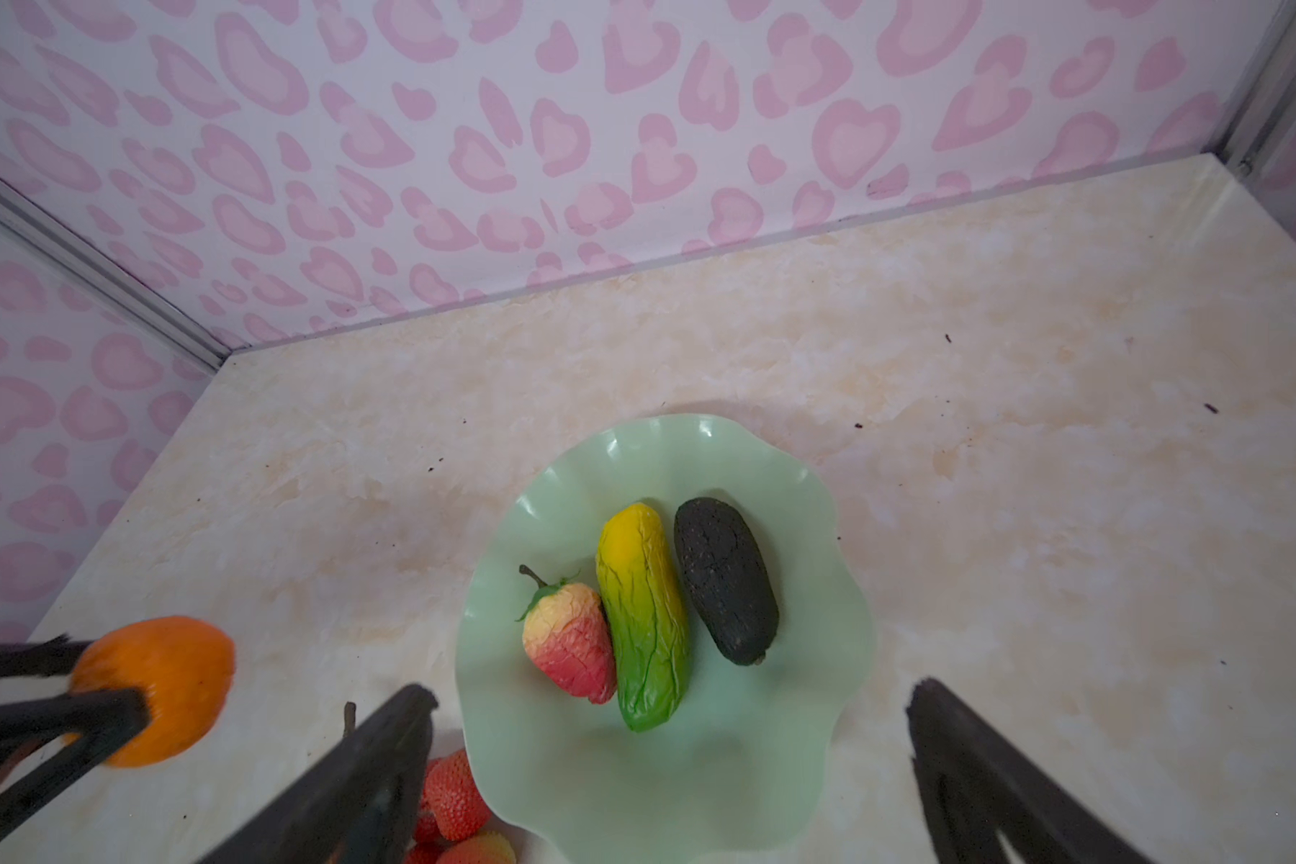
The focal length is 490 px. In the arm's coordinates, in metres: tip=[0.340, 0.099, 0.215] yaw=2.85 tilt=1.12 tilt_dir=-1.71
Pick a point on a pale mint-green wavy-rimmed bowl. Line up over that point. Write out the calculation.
Pale mint-green wavy-rimmed bowl: pixel (716, 781)
Spot straight below the gripper: (771, 764)
Error right in the image ≈ -0.030 m
Error up in the image ≈ -0.006 m
Image right, in the arm's axes = (cos(yaw), sin(yaw)) = (cos(2.85), sin(2.85)) = (-0.958, 0.287)
Image up, in the arm's axes = (-sin(yaw), cos(yaw)) = (-0.287, -0.958)
Move = error right · image right + error up · image up = -0.030 · (-0.958, 0.287) + (-0.006) · (-0.287, -0.958) = (0.030, -0.003) m
New position = tip + move = (0.340, 0.099) + (0.030, -0.003) = (0.370, 0.096) m
Distance to move = √(0.030² + (-0.003)²) = 0.030 m
Already lined up (within 0.02 m)? 0.030 ≥ 0.02, so no
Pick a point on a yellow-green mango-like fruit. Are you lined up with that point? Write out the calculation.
Yellow-green mango-like fruit: pixel (639, 586)
Spot straight below the gripper: (771, 764)
Error right in the image ≈ -0.063 m
Error up in the image ≈ 0.082 m
Image right, in the arm's axes = (cos(yaw), sin(yaw)) = (cos(2.85), sin(2.85)) = (-0.958, 0.287)
Image up, in the arm's axes = (-sin(yaw), cos(yaw)) = (-0.287, -0.958)
Move = error right · image right + error up · image up = -0.063 · (-0.958, 0.287) + 0.082 · (-0.287, -0.958) = (0.037, -0.097) m
New position = tip + move = (0.340, 0.099) + (0.037, -0.097) = (0.377, 0.002) m
Distance to move = √(0.037² + (-0.097)²) = 0.104 m
Lined up (within 0.02 m)? 0.104 ≥ 0.02, so no
